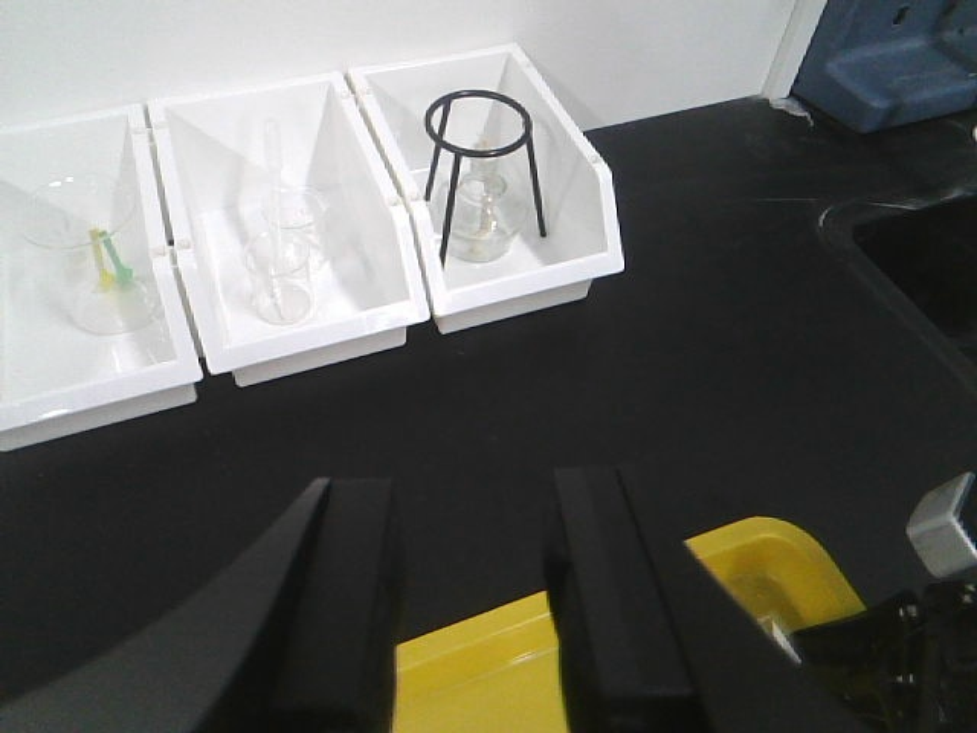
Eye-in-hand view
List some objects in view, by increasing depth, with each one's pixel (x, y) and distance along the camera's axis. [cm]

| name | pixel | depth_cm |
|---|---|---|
| yellow tray | [495, 671] | 43.9 |
| yellow tray | [773, 568] | 47.9 |
| white plastic bin | [58, 377] | 55.6 |
| yellow plastic stick | [106, 278] | 57.7 |
| clear glass beaker | [86, 269] | 58.1 |
| white plastic bin | [583, 243] | 60.0 |
| white plastic bin | [211, 151] | 62.5 |
| clear glass beaker | [278, 268] | 62.8 |
| black sink | [918, 255] | 69.0 |
| blue plastic container | [869, 64] | 79.2 |

